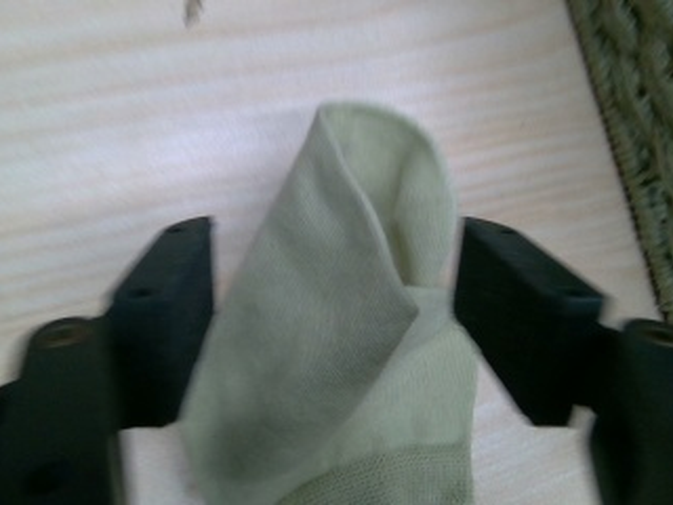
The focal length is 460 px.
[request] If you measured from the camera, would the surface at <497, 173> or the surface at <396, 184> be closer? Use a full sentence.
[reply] Weighing the surface at <497, 173> against the surface at <396, 184> for camera distance, the nearer is the surface at <396, 184>.
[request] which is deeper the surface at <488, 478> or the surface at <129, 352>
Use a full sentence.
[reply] Between the surface at <129, 352> and the surface at <488, 478>, the one that lies farther from the camera is the surface at <488, 478>.
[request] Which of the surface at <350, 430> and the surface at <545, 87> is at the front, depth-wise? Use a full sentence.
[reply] From the camera's viewpoint, the closer of the surface at <350, 430> and the surface at <545, 87> is the surface at <350, 430>.
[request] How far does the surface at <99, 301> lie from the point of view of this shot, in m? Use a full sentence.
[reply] The camera is separated from the surface at <99, 301> by 0.134 m.
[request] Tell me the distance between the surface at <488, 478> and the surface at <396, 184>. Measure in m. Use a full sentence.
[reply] The Euclidean distance from the surface at <488, 478> to the surface at <396, 184> measures 0.101 m.
